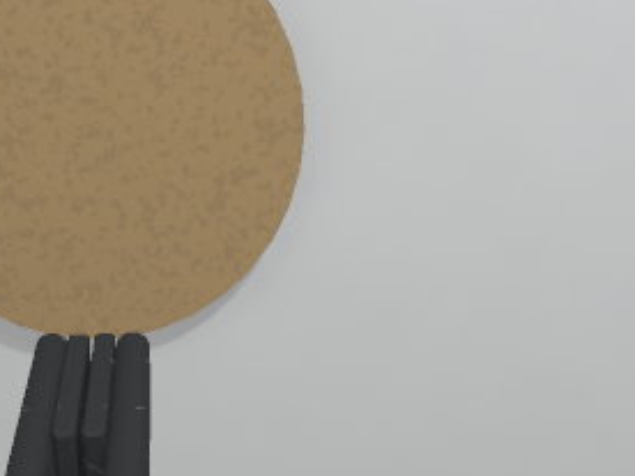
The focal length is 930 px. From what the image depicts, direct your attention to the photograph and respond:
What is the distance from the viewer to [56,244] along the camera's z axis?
0.22 metres

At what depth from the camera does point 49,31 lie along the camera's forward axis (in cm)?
20.5

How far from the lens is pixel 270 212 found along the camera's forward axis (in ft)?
0.72

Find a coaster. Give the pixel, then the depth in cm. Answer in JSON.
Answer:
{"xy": [86, 113], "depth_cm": 21.0}

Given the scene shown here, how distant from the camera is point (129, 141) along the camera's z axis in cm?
21.2

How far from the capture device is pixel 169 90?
21.0 centimetres

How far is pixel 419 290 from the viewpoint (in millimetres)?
229

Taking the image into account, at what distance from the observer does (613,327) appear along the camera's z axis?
23.4 centimetres
